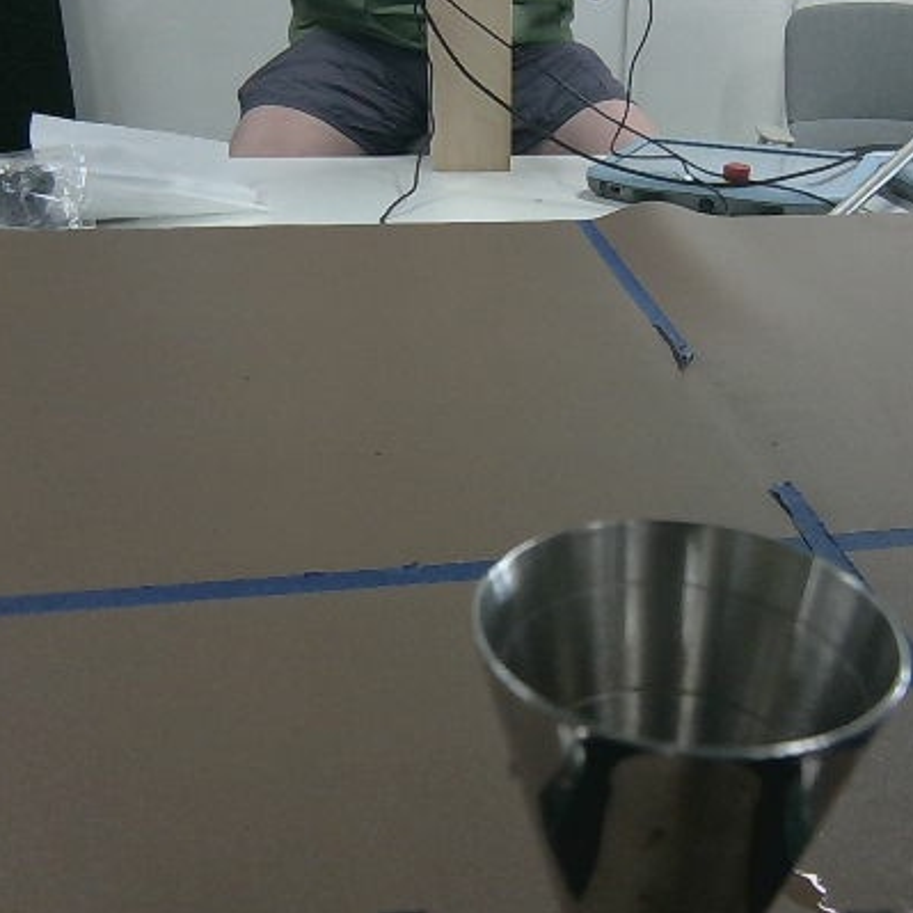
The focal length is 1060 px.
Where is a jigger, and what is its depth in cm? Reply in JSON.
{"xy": [694, 678], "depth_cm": 19.1}
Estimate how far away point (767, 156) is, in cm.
126.9
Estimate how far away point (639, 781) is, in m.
0.151
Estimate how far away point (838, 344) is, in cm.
51.9
